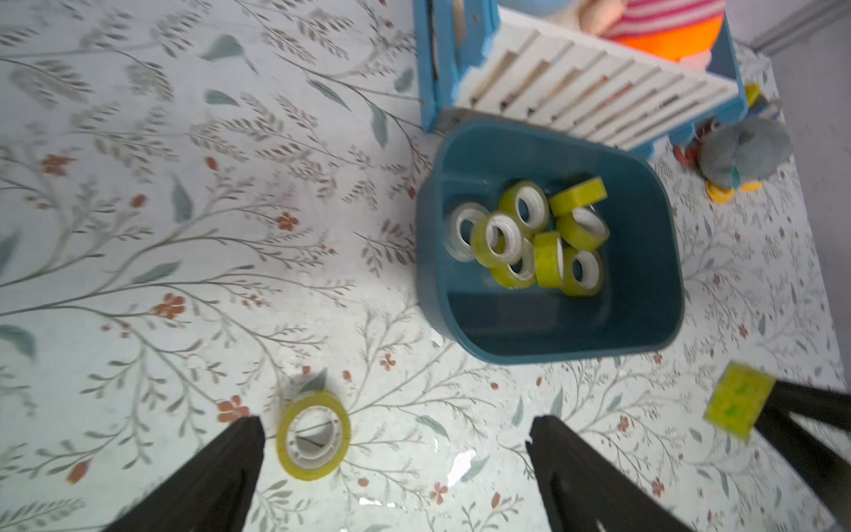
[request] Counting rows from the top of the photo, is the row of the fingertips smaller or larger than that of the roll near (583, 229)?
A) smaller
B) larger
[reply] B) larger
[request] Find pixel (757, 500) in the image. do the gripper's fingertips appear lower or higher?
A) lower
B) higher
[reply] B) higher
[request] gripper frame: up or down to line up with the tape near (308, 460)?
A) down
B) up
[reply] A) down
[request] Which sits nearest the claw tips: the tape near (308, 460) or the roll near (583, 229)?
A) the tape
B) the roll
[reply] A) the tape
